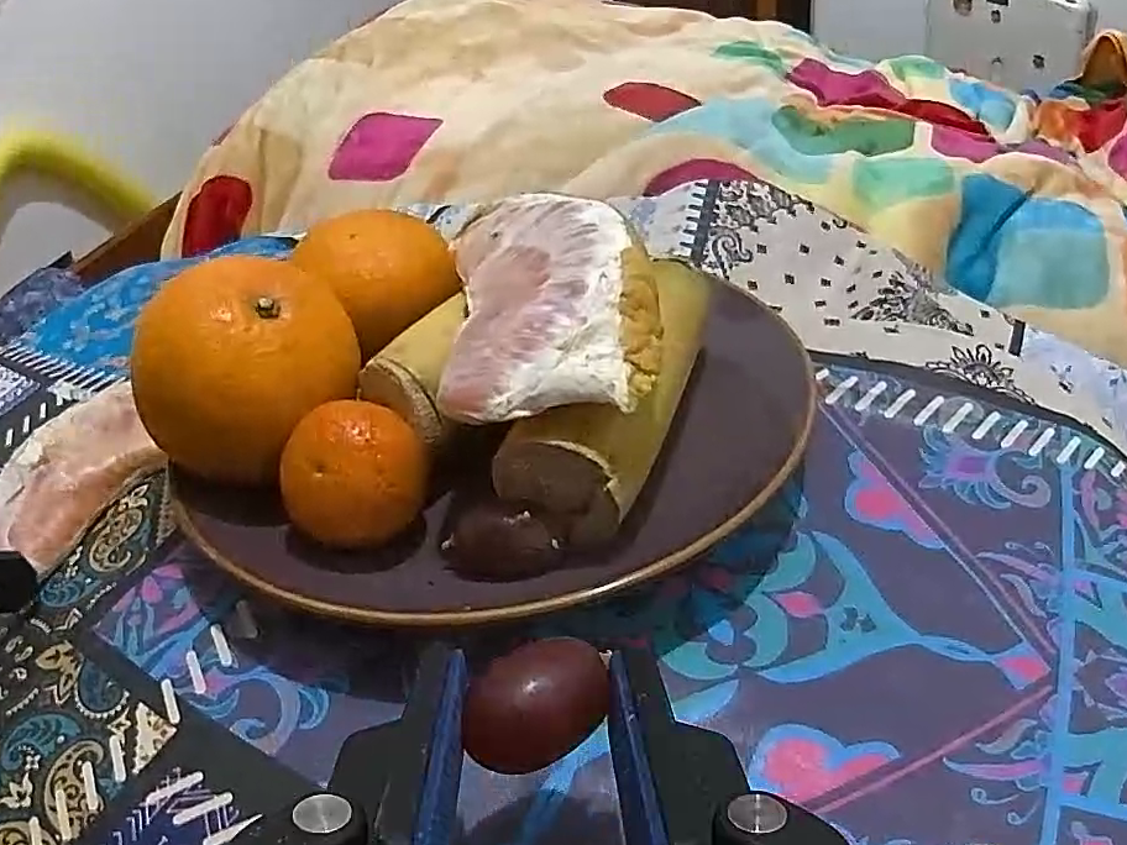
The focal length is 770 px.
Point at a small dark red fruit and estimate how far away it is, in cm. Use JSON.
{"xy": [539, 701], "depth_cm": 11.2}
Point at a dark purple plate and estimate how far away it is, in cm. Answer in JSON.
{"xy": [738, 433], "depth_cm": 20.2}
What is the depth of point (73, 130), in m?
1.124
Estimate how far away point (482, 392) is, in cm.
16.4
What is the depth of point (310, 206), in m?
0.606
